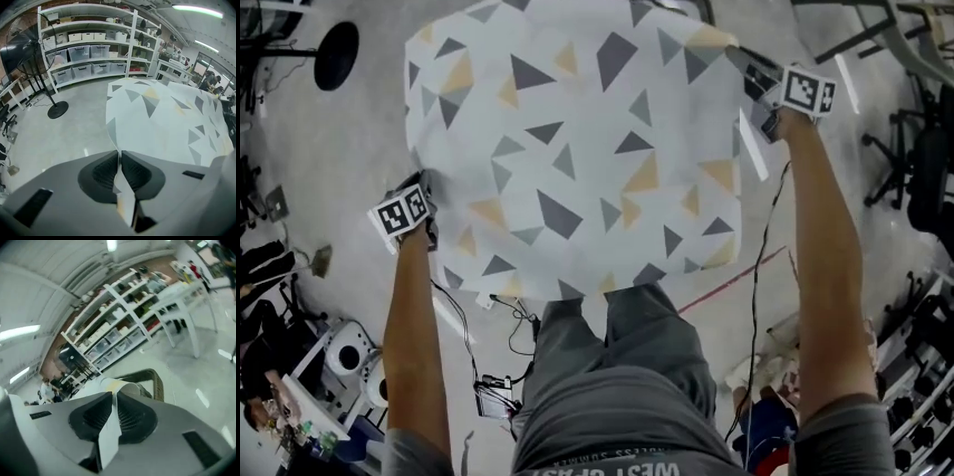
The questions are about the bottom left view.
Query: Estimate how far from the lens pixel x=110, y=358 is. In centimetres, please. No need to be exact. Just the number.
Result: 219
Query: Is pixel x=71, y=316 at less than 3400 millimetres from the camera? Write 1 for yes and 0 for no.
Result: 1
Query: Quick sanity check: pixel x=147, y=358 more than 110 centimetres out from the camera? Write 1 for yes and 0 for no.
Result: 1
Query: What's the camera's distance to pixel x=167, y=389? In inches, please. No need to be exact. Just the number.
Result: 28
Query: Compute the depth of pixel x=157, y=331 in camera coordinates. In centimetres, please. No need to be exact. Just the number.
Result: 197
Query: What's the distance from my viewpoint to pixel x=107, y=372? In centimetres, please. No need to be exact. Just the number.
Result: 220
